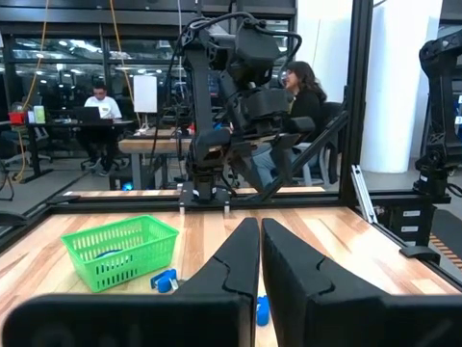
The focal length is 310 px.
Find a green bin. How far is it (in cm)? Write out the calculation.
Location: (115, 261)
Edges: (74, 265), (176, 239)
Size in the image = √((176 - 74)² + (265 - 239)²) = 105 px
Physical size ≈ 14.7 cm
Depth = focal length · physical size / size in the image = 310 · 14.7 / 105 = 43.4 cm
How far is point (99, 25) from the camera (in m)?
4.603
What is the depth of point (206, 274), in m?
0.066
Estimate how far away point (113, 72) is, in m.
4.657
